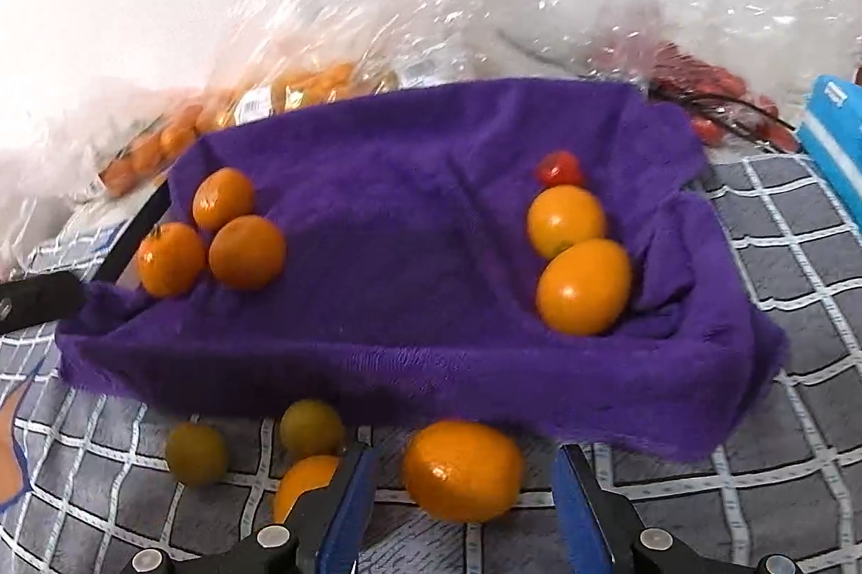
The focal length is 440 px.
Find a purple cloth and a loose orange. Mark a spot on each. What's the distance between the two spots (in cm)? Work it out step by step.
Purple cloth: at (398, 300), depth ≈ 18.6 cm
Loose orange: at (463, 469), depth ≈ 11.7 cm
Offset in the image plane ≈ 6.0 cm
Depth offset = 18.6 - 11.7 = 6.9 cm
Distance = sqrt(offset in the image plane^2 + depth offset^2) = sqrt(6.0^2 + 6.9^2) = 9.1 cm
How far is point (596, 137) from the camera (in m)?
0.222
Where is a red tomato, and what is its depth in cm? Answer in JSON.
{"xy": [559, 169], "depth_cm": 19.6}
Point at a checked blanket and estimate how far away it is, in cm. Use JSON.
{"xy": [810, 464], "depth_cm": 11.3}
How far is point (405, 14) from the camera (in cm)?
25.3
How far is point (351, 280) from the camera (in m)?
0.197
